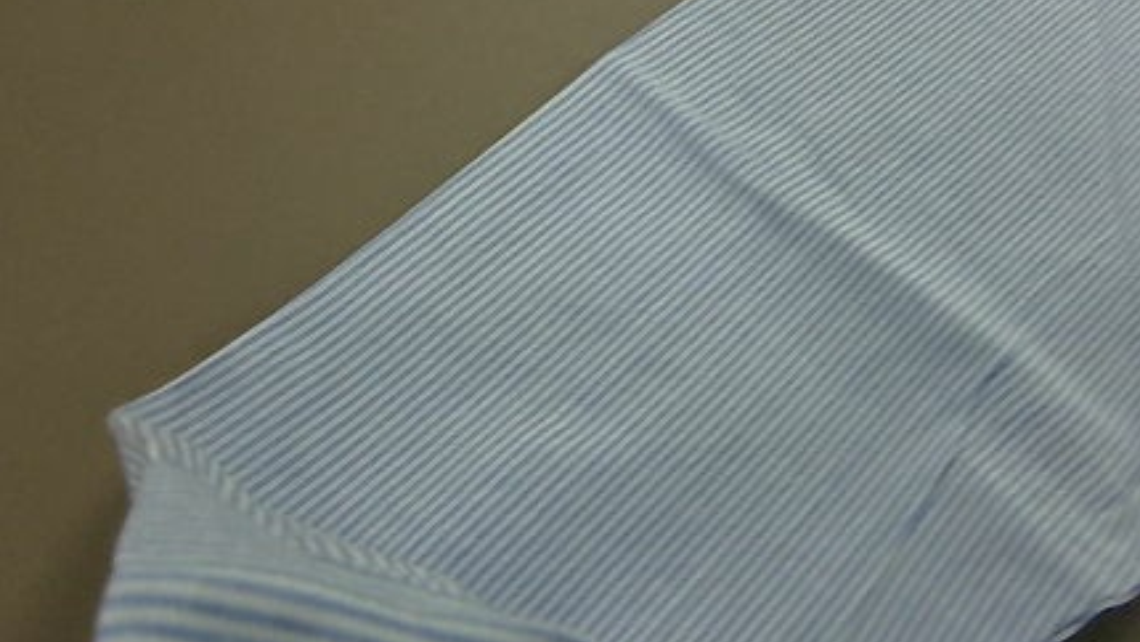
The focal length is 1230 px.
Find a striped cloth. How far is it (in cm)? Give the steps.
Pixel: (865, 327)
Edge pixels: (690, 0), (1128, 596)
Span in pixels = √((1128 - 690)² + (596 - 0)²) = 740 px
Physical span ≈ 18.7 cm
Distance from the camera = focal length × physical span / span in pixels = 1230 × 18.7 / 740 = 31.1 cm
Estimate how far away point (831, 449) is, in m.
0.281
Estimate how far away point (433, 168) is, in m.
0.300
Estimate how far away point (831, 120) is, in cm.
33.4
